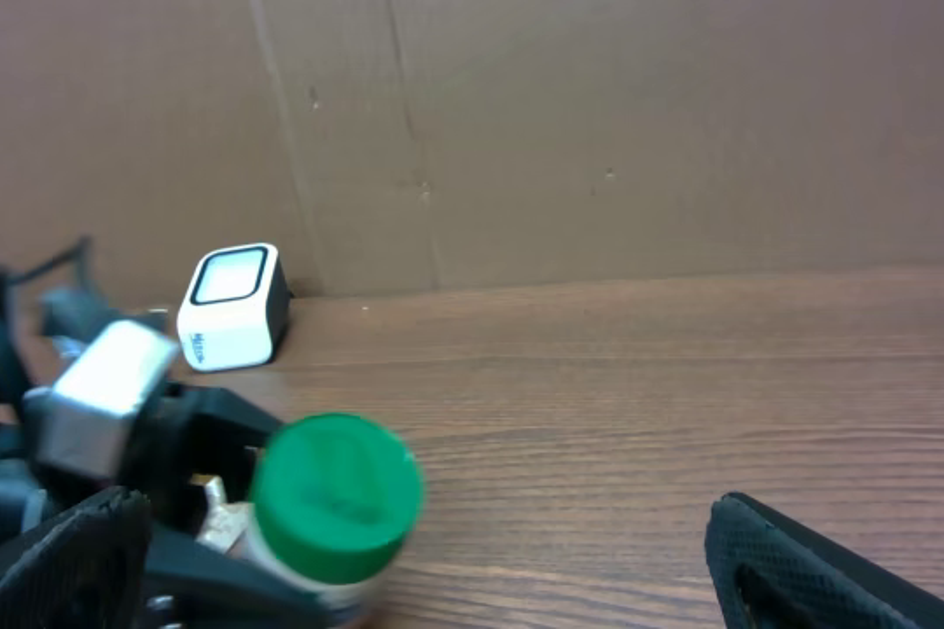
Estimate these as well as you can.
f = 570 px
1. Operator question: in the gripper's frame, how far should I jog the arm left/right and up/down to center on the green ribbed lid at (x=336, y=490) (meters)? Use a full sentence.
Aligning the claw with the green ribbed lid at (x=336, y=490) in the gripper's own frame takes 0.040 meters left and 0.083 meters down.
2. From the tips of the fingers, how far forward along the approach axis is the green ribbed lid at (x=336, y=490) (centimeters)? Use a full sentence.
For the fingertips to be even with the green ribbed lid at (x=336, y=490), the arm must advance 9.9 centimeters.
